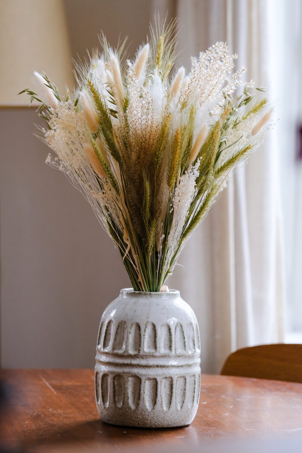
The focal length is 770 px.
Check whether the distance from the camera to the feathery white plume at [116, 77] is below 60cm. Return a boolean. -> false
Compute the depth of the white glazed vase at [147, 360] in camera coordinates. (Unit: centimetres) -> 109.1cm
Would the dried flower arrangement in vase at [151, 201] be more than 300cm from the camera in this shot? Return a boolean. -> false
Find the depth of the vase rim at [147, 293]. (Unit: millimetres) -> 1126mm
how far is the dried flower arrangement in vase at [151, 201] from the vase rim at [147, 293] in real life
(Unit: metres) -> 0.134m
